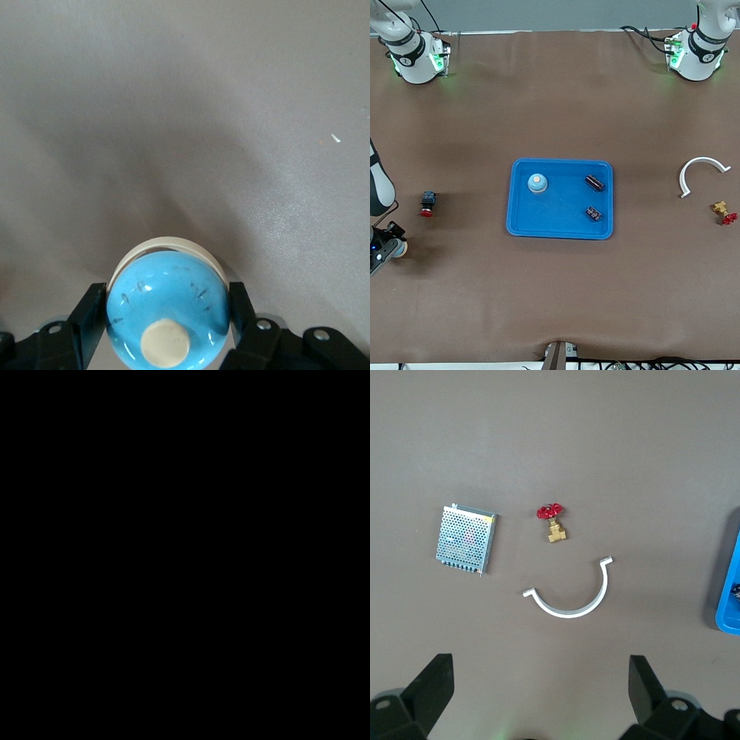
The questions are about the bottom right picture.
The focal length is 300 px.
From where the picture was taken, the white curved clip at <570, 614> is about 62.9 centimeters away.
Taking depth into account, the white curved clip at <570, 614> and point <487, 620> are 18.7 centimeters apart.
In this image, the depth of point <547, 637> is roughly 66.0 centimeters.
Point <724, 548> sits 60.3 centimeters from the camera.
